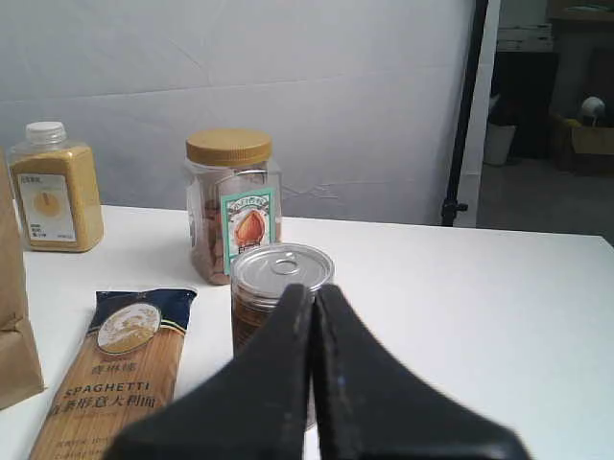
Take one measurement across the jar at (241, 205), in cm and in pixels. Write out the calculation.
Physical size ~ 10.7 cm
Opposite edges: (187, 207), (280, 205)
Size in the image = sqrt((280 - 187)**2 + (207 - 205)**2) = 93 px
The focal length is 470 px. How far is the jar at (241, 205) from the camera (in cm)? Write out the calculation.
Depth = focal length * physical size / size in the image = 470 * 10.7 / 93 = 54.1 cm
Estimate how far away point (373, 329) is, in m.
0.471
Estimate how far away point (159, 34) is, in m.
0.885
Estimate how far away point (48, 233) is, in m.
0.598
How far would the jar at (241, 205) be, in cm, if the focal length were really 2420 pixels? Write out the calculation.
Depth = focal length * physical size / size in the image = 2420 * 10.7 / 93 = 278.4 cm
